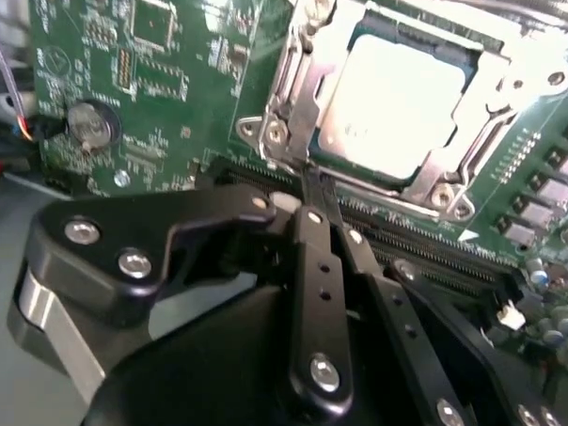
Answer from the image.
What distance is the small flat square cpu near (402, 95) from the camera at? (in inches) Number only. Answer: 5.0
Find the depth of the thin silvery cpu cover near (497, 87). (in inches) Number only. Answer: 4.8
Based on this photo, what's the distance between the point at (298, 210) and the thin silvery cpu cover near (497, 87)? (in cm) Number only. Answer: 7.7
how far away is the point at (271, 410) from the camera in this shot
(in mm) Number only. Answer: 62
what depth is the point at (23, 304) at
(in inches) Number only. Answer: 3.0
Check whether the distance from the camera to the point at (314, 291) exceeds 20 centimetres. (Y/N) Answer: N.
